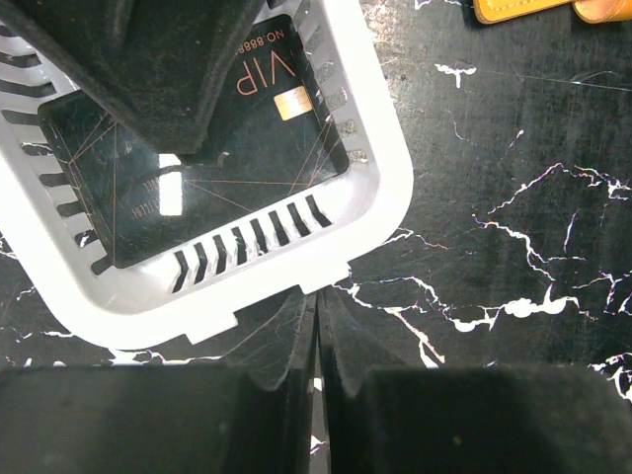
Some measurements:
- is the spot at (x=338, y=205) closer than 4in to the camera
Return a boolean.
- False
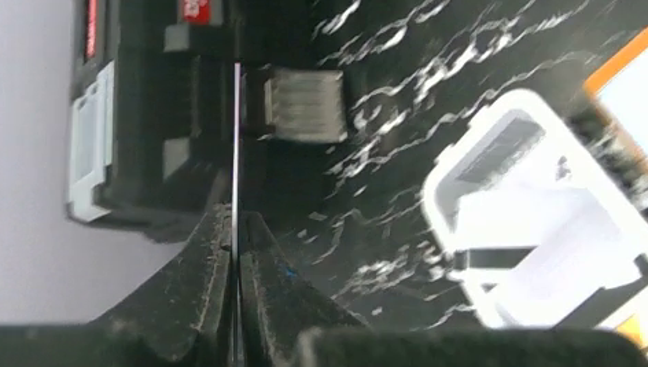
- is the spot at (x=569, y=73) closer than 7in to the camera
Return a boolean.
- False
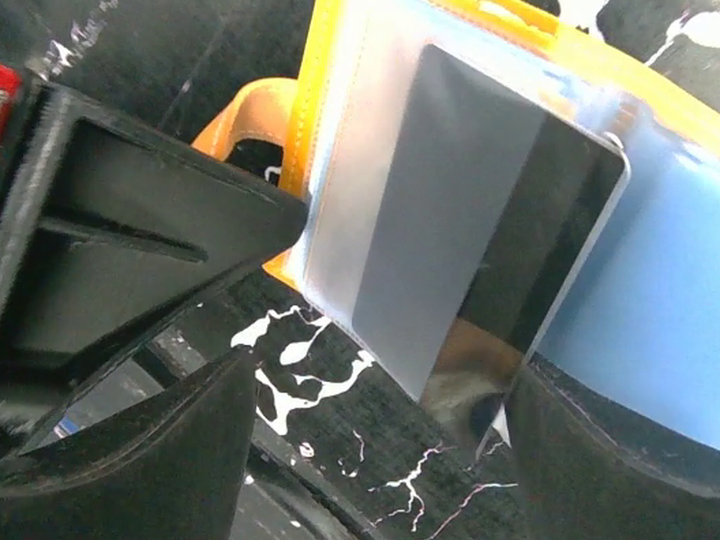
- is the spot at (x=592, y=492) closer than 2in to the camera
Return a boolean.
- False
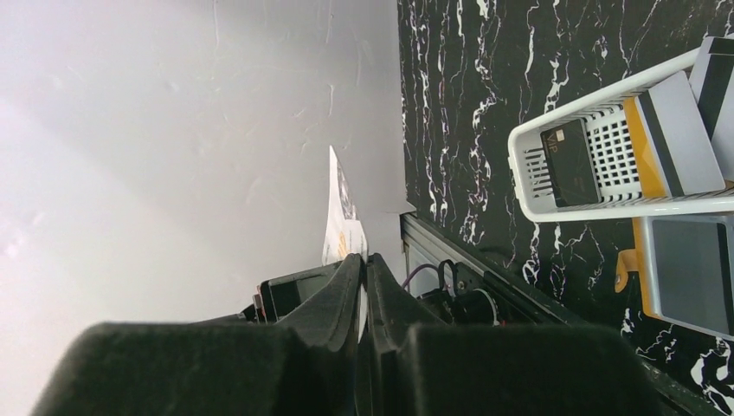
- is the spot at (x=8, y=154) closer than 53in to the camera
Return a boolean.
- True
